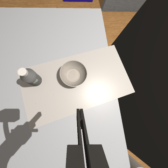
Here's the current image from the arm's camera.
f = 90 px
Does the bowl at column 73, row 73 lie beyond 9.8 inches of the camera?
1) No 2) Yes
2
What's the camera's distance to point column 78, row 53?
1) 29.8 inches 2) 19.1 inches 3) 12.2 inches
2
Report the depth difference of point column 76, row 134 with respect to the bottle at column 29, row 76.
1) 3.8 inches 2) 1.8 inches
1
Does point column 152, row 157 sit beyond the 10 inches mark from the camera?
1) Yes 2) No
1
